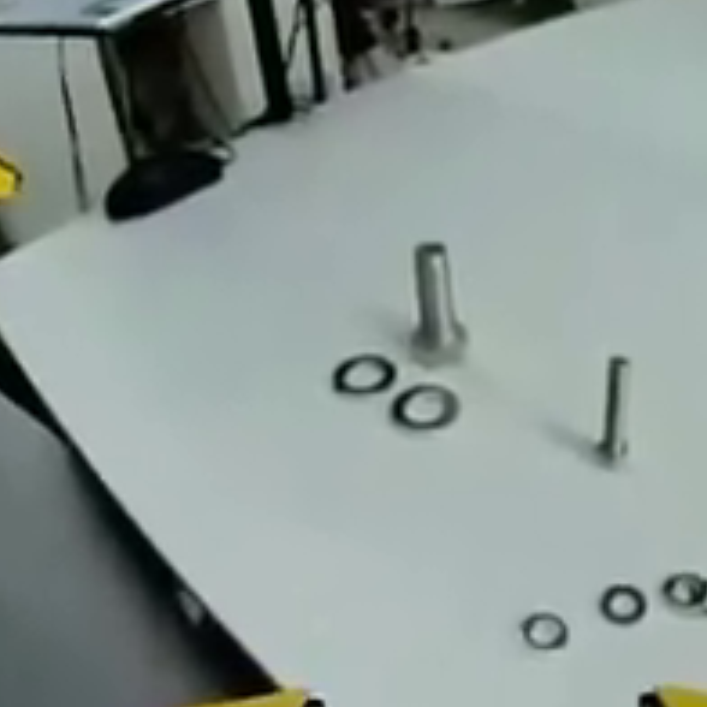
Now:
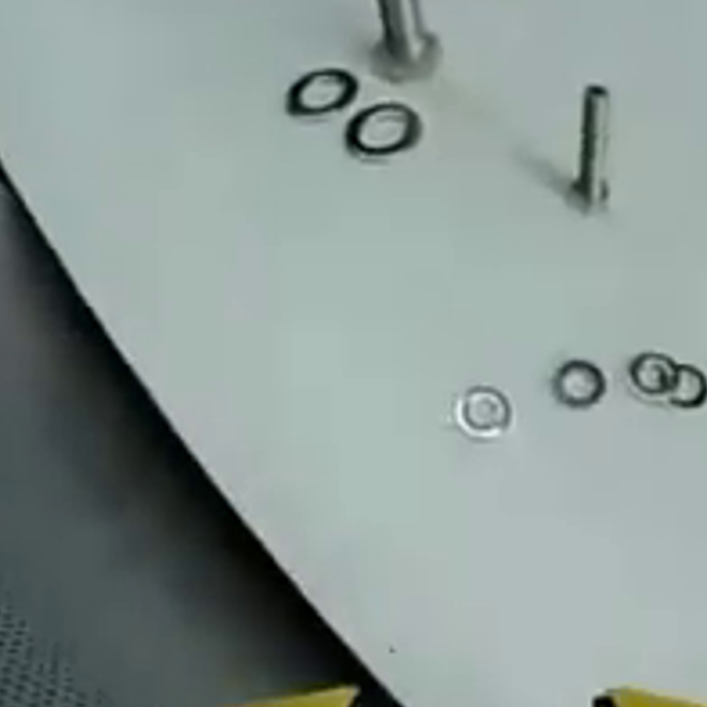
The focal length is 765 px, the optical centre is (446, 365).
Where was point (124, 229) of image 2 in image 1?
[188, 485]
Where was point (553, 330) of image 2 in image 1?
[594, 562]
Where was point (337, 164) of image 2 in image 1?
[383, 437]
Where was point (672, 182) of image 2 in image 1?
[679, 435]
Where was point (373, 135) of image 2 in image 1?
[416, 411]
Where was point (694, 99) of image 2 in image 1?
[688, 365]
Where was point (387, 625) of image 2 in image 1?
out of view
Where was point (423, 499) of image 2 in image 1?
out of view
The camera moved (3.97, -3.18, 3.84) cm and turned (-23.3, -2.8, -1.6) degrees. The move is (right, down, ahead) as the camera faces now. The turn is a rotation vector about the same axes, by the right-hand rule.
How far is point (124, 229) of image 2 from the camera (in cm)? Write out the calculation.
Match in image 1: (188, 485)
Lens distortion: too large to triangulate
Estimated depth ~ 34.0 cm
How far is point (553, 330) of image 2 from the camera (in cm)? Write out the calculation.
Match in image 1: (594, 562)
Lens distortion: too large to triangulate
Estimated depth ~ 29.0 cm
